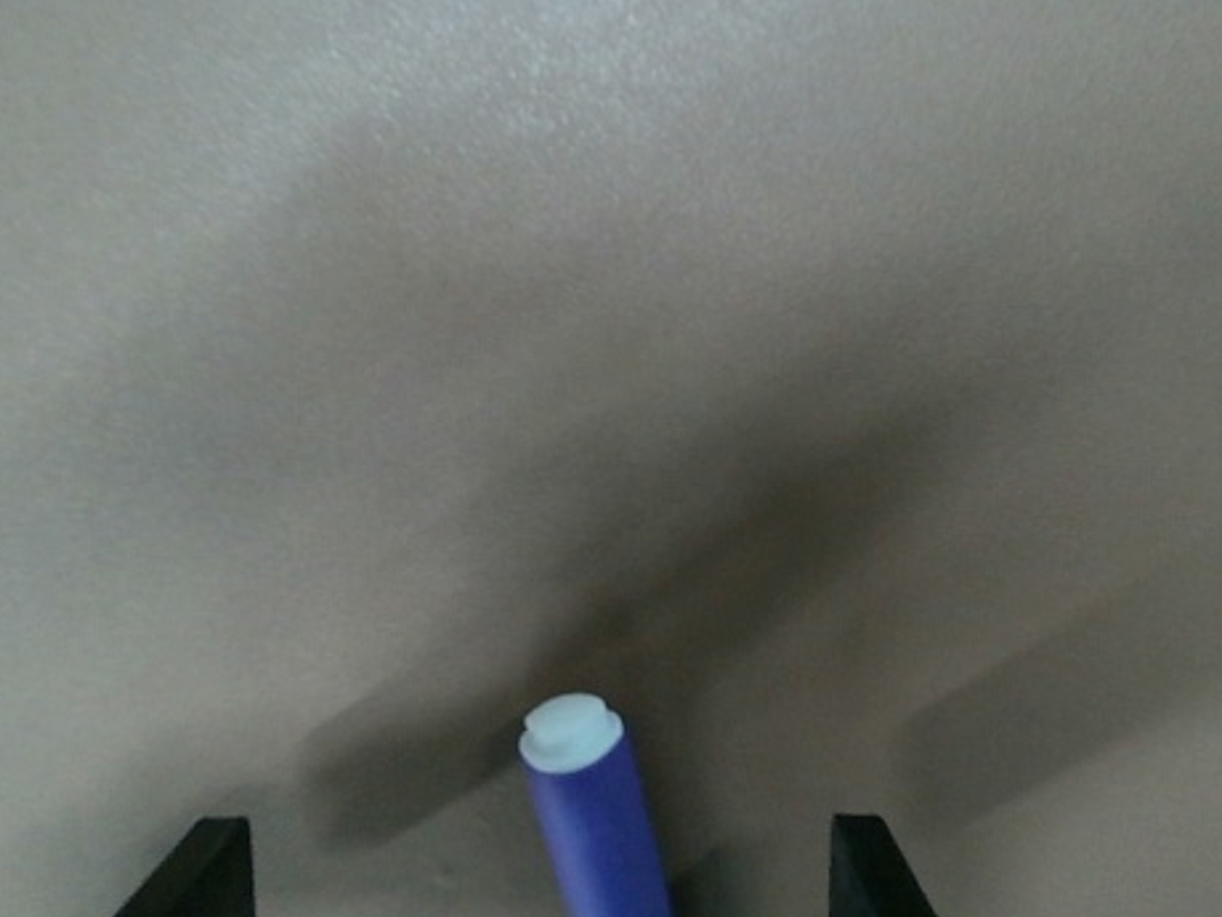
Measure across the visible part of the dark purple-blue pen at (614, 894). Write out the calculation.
Physical size ≈ 1.5 cm
Endpoints: (567, 908), (664, 881)
Size in the image = √((664 − 567)² + (908 − 881)²) = 101 px
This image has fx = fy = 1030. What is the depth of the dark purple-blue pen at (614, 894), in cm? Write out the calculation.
Distance = focal length × physical size ÷ size in the image = 1030 × 1.5 ÷ 101 = 15.3 cm
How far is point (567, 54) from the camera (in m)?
0.128
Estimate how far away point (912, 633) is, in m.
0.147
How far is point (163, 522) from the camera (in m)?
0.142
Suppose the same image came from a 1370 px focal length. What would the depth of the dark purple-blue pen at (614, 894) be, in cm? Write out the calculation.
Distance = focal length × physical size ÷ size in the image = 1370 × 1.5 ÷ 101 = 20.3 cm
